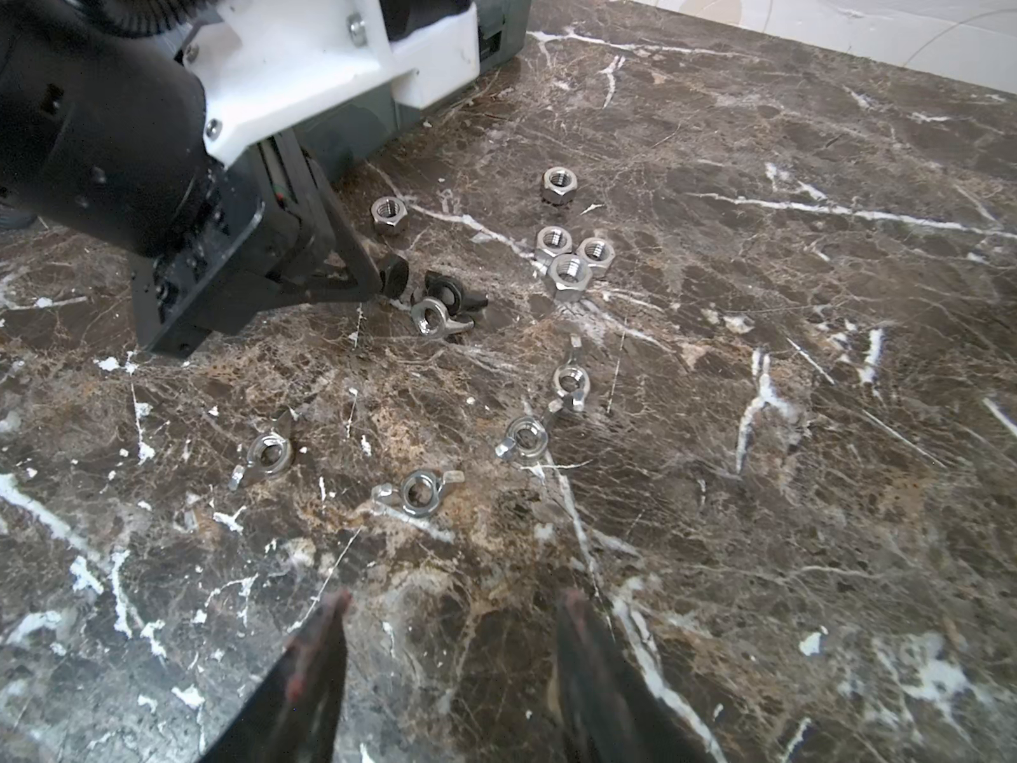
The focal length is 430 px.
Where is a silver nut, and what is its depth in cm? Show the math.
Pixel: (567, 279)
Opposite edges: (567, 254), (567, 301)
Apparent span = 301 - 254 = 47 px
Actual span ≈ 2.6 cm
Depth = focal length · actual span / apparent span = 430 · 2.6 / 47 = 23.8 cm
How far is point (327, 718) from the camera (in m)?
0.086
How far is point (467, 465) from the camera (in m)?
0.206
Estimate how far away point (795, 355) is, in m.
0.234
